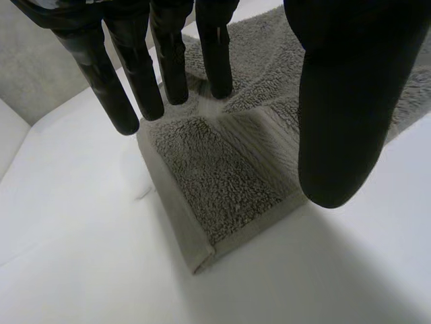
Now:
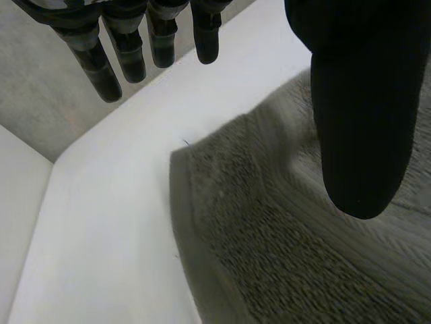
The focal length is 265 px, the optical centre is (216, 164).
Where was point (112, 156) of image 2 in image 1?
[75, 118]
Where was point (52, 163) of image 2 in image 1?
[30, 126]
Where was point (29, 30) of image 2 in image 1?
[20, 18]
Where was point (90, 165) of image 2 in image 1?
[58, 124]
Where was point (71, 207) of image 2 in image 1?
[39, 150]
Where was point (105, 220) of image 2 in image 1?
[60, 153]
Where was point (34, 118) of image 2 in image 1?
[19, 88]
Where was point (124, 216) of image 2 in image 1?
[72, 149]
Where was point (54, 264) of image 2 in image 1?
[21, 179]
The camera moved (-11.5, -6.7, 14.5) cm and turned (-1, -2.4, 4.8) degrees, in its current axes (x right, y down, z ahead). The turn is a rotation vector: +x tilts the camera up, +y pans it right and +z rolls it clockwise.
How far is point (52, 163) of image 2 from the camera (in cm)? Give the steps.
In image 1: (30, 126)
Lens distortion: small
Corrected for the turn = (30, 126) rotated by (1, 2.4, -4.8) degrees = (43, 137)
Disparity in y = 137 − 163 = -26 px
Pixels from centre = 137 − 164 = -27 px
Depth = (focal length × move down − pixels from centre × move ahead) / disparity = (265 × (-6.7) − (-27) × 14.5) / (-26) = (-1775.5 − (-391.5)) / (-26) = -1384 / (-26) = 53.2 cm
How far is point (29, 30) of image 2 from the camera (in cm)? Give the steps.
In image 1: (20, 18)
Lens distortion: small
Corrected for the turn = (20, 18) rotated by (1, 2.4, -4.8) degrees = (24, 33)
Disparity in x = 24 − 29 = -5 px, too small to triangulate
Depth ≈ 44.5 cm
